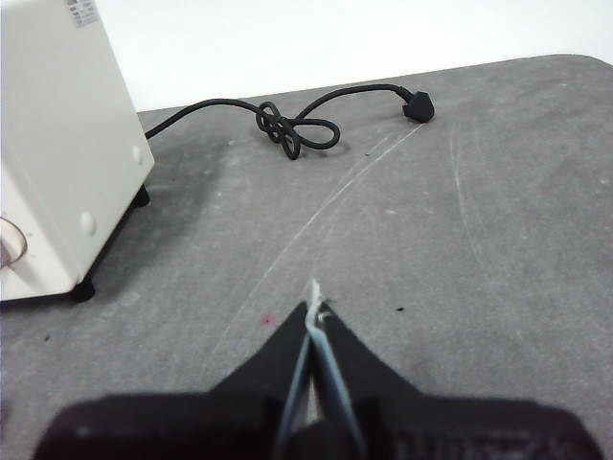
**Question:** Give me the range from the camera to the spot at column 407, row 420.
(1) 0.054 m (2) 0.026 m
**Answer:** (1) 0.054 m

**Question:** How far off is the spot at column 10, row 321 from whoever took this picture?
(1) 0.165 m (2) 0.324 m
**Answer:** (2) 0.324 m

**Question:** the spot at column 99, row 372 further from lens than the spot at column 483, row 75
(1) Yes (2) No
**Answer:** (2) No

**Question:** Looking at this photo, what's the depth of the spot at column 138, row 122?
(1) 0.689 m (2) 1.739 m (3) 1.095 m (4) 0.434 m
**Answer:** (4) 0.434 m

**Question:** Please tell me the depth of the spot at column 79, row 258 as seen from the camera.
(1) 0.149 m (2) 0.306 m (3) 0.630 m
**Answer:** (2) 0.306 m

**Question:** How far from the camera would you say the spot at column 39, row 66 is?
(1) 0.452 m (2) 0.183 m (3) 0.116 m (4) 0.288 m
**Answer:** (4) 0.288 m

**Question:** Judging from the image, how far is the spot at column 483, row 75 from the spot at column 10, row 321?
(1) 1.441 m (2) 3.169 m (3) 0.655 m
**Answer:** (3) 0.655 m

